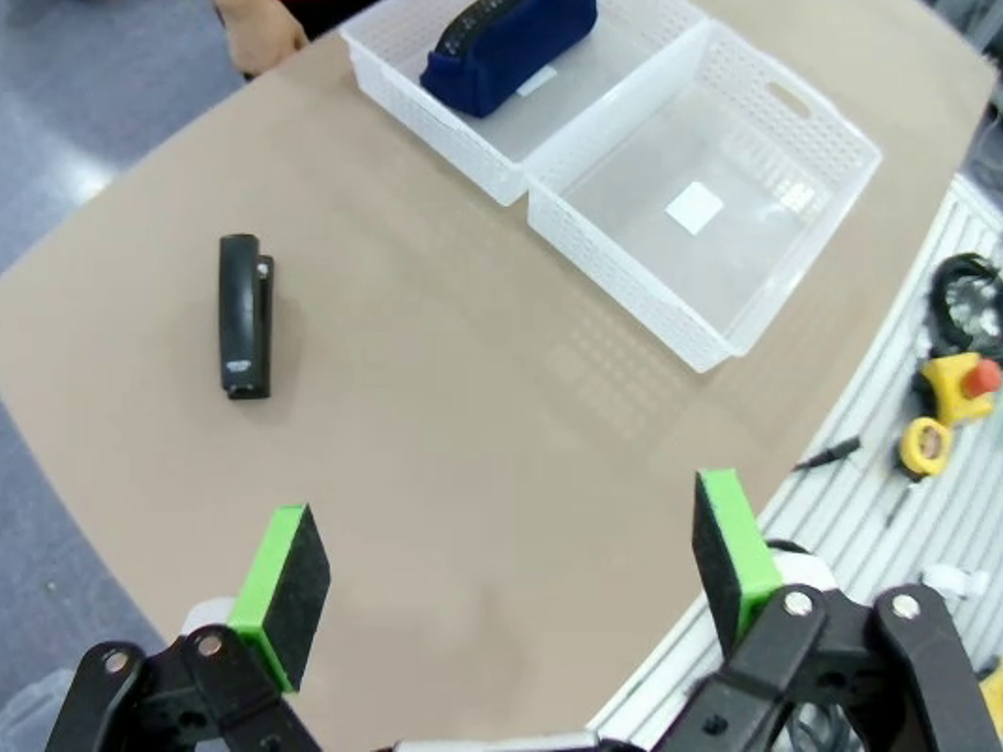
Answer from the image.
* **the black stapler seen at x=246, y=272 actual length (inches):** 4.7
